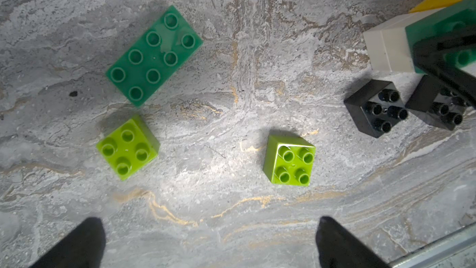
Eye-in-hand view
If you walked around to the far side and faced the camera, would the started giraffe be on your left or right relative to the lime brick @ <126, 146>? left
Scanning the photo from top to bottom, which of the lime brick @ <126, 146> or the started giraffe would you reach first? the started giraffe
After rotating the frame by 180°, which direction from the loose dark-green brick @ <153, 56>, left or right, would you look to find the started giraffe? left
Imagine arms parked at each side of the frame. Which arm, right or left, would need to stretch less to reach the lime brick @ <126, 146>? left
